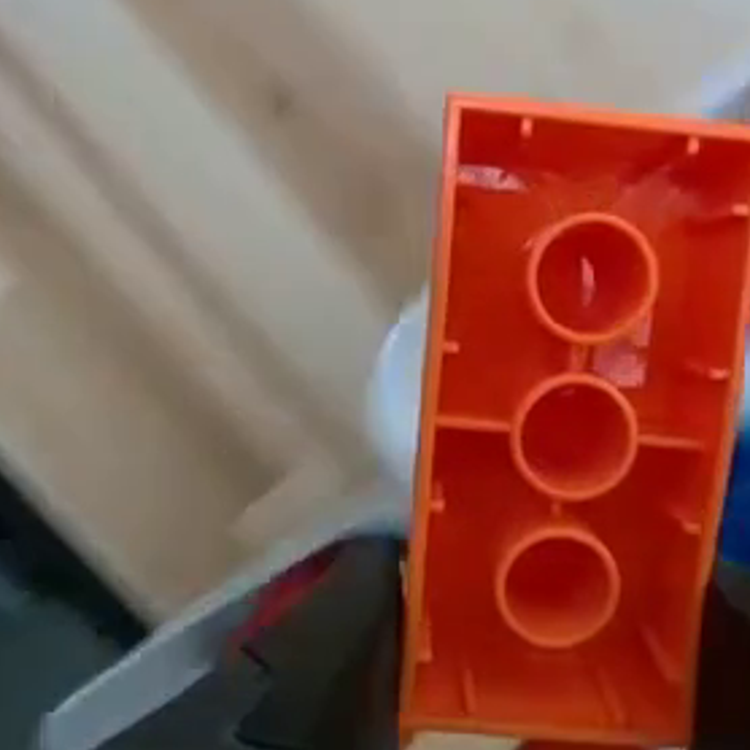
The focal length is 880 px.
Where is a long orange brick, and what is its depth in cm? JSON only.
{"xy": [584, 422], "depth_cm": 9.4}
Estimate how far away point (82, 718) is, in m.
0.226
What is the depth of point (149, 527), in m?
0.298
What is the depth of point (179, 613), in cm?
30.8
